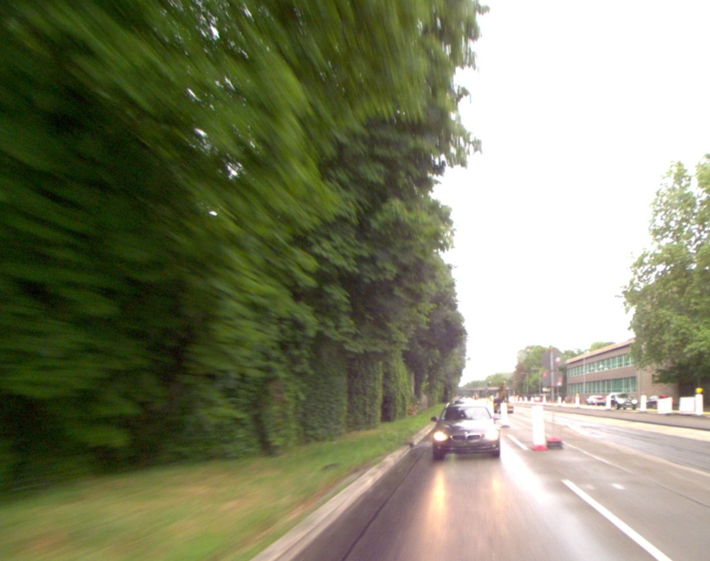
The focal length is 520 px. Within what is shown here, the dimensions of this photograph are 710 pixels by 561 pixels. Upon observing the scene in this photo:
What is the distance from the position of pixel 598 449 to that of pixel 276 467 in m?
9.97

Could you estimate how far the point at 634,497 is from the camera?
7.32 meters

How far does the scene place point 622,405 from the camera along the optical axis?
43.8 metres

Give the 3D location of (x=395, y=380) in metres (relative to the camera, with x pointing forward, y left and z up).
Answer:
(29.95, -2.42, -5.71)

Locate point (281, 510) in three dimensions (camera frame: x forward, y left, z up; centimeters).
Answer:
(689, 98, -307)

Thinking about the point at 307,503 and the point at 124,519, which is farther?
the point at 307,503

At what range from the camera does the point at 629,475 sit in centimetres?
939

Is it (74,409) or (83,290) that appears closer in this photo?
(83,290)

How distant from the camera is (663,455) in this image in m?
12.5

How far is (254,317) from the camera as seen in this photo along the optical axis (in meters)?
11.5

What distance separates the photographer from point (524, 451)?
1517 cm

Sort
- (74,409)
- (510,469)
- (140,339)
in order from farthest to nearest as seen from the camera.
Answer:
(510,469)
(140,339)
(74,409)

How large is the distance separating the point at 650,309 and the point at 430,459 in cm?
5547

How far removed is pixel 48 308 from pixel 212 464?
519cm

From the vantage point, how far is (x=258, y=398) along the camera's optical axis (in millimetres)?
13274

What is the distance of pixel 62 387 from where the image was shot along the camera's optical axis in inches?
324

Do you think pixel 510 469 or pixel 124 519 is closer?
pixel 124 519

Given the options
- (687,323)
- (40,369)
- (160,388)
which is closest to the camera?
(40,369)

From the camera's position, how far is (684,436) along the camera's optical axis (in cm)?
1738

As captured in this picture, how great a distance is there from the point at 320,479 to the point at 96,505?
342 cm

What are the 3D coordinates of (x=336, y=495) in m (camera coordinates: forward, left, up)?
(7.92, 0.29, -3.34)

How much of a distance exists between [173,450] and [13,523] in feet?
18.1

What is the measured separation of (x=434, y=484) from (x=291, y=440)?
6207 mm
